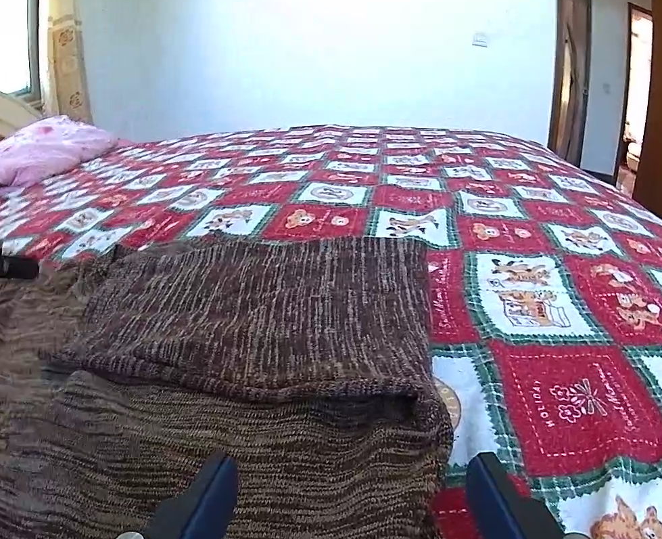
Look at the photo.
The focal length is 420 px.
> Given the brown knitted sweater seen at (237, 424) and the spot at pixel (368, 498), return the one closer to the camera.
the spot at pixel (368, 498)
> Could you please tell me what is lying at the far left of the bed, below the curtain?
It is a crumpled piece of pink fabric, possibly bedding.
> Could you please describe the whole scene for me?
A brown knitted garment lies partly folded on a bed with a red, white and green checked cover, and the two dark gripper fingers reach in from the bottom edge. Behind the bed there is a pale wall, with a window and patterned curtain on the left and a doorway on the right.
